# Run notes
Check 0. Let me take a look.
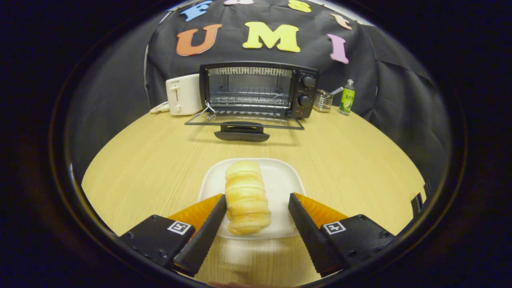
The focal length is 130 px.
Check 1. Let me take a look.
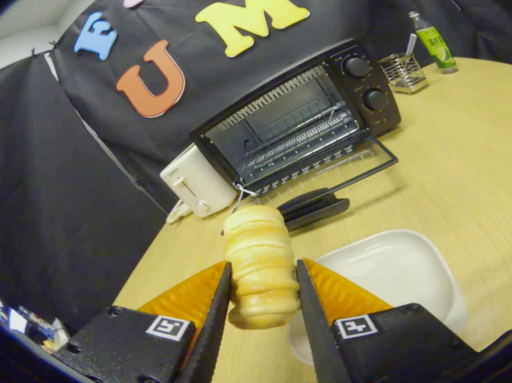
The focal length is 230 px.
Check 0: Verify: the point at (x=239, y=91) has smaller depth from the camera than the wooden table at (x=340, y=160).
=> no
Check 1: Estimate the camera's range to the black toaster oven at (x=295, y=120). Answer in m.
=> Approximately 0.527m.
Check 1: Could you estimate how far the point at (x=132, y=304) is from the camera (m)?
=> 0.365m.
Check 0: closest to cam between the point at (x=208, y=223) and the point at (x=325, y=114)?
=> The point at (x=208, y=223) is closer to the camera.
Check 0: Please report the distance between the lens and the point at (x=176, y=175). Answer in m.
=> Roughly 0.178m from the viewpoint.
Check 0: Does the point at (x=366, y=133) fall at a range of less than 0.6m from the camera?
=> yes
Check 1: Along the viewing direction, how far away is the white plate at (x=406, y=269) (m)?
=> Maybe 0.141m.
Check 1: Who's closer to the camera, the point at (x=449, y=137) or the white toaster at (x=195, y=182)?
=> Going with the point at (x=449, y=137).
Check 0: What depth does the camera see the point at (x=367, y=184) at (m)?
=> Roughly 0.173m from the viewpoint.
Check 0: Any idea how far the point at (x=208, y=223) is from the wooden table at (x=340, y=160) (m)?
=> Approximately 0.256m.
